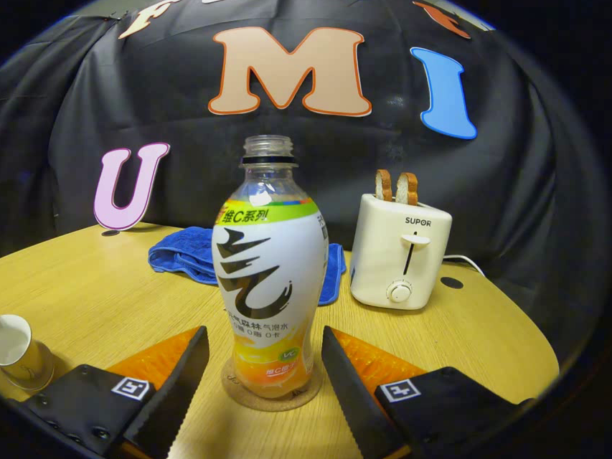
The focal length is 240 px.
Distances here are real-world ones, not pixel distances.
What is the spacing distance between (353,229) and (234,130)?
16.19 inches

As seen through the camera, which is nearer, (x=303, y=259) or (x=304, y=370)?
(x=303, y=259)

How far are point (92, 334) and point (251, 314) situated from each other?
0.250 m

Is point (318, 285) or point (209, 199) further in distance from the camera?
point (209, 199)

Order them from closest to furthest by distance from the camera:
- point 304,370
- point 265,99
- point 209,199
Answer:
point 304,370, point 265,99, point 209,199

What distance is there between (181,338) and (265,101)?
53.8cm

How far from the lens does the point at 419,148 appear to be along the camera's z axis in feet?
1.631

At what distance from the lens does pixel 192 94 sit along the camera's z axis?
0.462 m

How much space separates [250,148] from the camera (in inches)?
4.36

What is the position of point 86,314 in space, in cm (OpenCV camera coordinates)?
(-29.8, 13.4, 18.7)

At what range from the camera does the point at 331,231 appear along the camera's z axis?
0.589m

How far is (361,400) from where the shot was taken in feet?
0.225

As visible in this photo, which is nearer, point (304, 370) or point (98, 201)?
point (304, 370)

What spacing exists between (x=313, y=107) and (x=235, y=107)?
0.181 meters

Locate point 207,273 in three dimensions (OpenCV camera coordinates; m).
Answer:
(-0.167, 0.086, 0.363)

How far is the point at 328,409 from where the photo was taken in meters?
0.147

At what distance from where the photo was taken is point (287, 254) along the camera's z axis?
103 mm

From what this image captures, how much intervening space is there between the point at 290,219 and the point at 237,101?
0.504 metres

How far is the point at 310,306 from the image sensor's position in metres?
0.123

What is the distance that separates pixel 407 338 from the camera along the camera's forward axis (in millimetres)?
260

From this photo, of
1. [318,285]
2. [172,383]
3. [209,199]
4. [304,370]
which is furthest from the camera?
[209,199]

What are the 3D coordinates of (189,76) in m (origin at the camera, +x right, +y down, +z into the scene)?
(-0.292, -0.484, 0.436)

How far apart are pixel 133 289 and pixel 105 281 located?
69 mm
